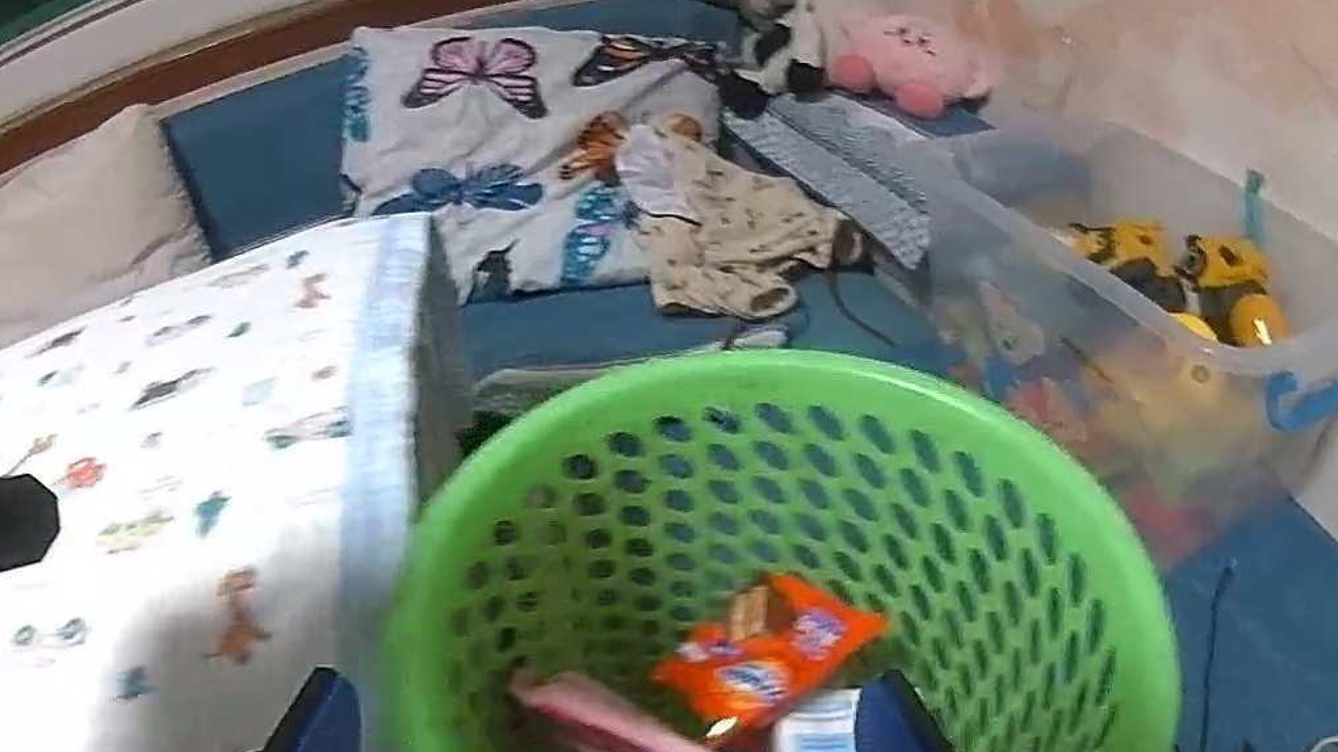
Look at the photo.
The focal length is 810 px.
The span of the orange snack packet seen at (785, 633) from edge to edge is 3 inches.
The distance between the lens and the green basket seen at (603, 526) is 14 inches.
Looking at the orange snack packet seen at (785, 633) and the cloth seen at (756, 230), the one further back is the cloth.
